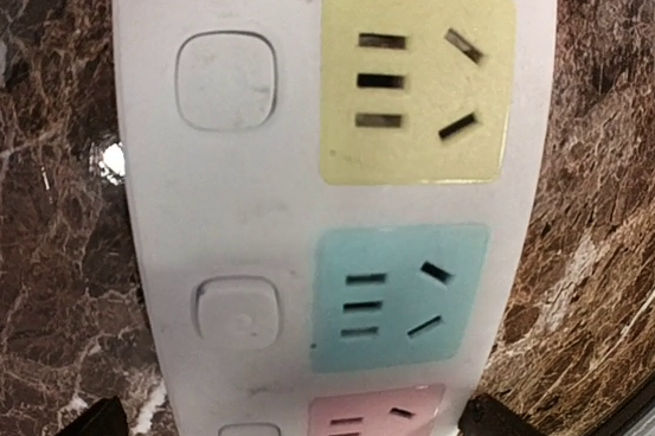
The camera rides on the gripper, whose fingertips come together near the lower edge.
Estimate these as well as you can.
Quick one: lateral offset from the jaws to the power strip at x=333, y=161 in centimetres? Count right as positive.
+0.4
How much up-down offset separates the power strip at x=333, y=161 from the TCP's approach line in the tool frame in centimetres? Positive means up.
+6.8
In this picture, how far from the camera is the power strip at x=333, y=161 in centimetres?
6.4
